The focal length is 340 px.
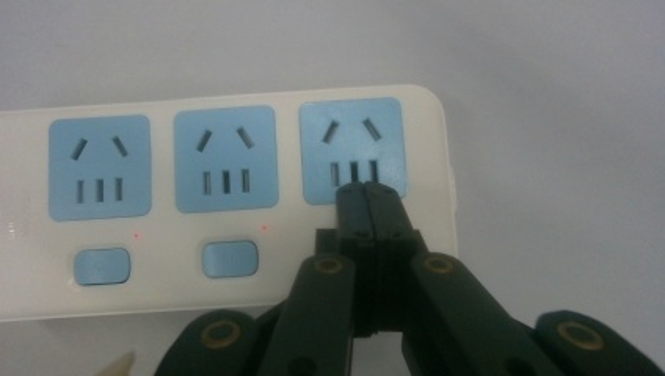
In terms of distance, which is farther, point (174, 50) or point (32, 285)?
point (174, 50)

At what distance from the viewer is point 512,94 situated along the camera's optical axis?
148mm

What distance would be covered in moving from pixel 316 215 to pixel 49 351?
0.126m

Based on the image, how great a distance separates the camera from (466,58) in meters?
0.149

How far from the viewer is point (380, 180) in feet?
0.370

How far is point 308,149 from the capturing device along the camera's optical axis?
0.113 m

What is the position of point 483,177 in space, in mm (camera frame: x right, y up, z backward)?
(65, 4, -145)

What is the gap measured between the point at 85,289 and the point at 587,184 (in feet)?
0.643

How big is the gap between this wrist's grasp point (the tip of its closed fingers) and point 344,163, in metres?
0.015

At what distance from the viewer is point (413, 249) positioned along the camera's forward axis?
7.8 cm

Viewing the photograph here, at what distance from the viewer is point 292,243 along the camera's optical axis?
0.111 m

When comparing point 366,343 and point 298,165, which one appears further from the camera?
point 366,343

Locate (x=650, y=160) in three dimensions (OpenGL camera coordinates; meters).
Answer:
(0.137, 0.012, -0.146)

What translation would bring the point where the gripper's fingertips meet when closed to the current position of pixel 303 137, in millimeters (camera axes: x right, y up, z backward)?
(-18, 23, -2)

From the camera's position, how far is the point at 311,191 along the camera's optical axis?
112mm

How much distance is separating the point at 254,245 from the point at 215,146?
0.116ft

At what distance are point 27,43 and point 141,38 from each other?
0.050 meters

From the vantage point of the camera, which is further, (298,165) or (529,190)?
(529,190)

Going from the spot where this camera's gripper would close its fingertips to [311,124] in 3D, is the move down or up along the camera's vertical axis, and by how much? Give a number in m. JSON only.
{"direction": "up", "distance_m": 0.028}

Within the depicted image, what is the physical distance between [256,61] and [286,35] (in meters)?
0.018

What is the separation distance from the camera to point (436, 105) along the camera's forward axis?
0.116 m

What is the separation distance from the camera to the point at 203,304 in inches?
4.31

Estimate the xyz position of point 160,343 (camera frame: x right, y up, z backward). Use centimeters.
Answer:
(-6.9, -6.3, -13.7)

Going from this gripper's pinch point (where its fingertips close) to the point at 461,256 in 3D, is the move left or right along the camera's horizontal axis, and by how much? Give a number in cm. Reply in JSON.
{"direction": "right", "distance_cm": 4.5}

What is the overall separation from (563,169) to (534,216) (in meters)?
0.025
